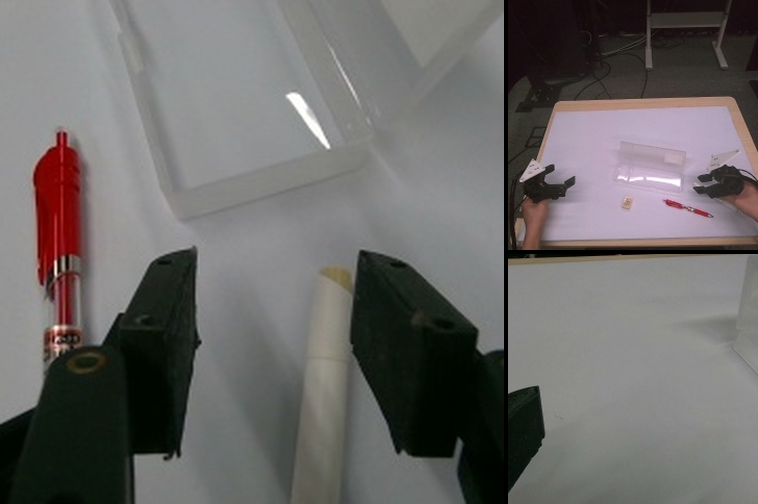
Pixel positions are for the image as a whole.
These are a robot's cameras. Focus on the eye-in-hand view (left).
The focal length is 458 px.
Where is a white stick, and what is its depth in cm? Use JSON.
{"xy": [322, 411], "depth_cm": 13.0}
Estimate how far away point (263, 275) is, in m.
0.153
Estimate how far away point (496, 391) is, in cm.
6.2
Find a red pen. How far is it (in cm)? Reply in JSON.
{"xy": [59, 238], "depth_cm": 15.2}
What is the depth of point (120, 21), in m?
0.198
